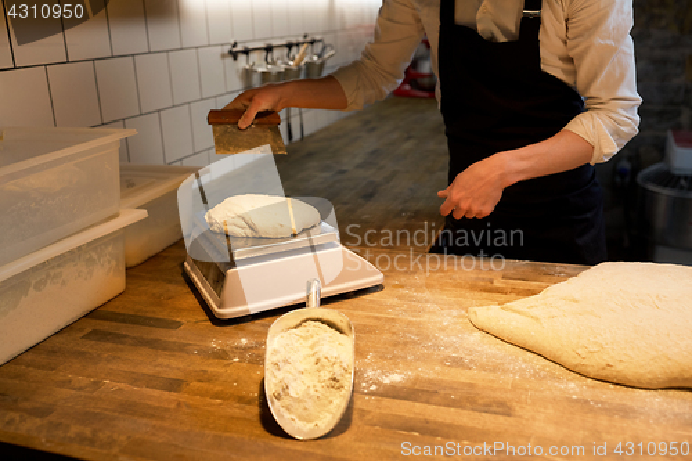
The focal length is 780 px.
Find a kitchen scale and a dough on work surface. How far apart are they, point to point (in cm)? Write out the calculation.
Kitchen scale: pixel (262, 258), depth ≈ 126.5 cm
Dough on work surface: pixel (260, 216), depth ≈ 128.5 cm
Gap across the image ≈ 6.8 cm
Depth gap = 128.5 - 126.5 = 2.0 cm
Total distance = sqrt(gap across the image^2 + depth gap^2) = sqrt(6.8^2 + 2.0^2) = 7.1 cm
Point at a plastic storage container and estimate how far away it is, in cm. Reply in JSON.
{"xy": [157, 204], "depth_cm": 149.6}
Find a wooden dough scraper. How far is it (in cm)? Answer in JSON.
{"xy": [247, 136], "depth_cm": 140.2}
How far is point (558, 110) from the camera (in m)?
1.54
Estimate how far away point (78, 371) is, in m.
1.15
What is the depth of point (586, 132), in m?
1.34
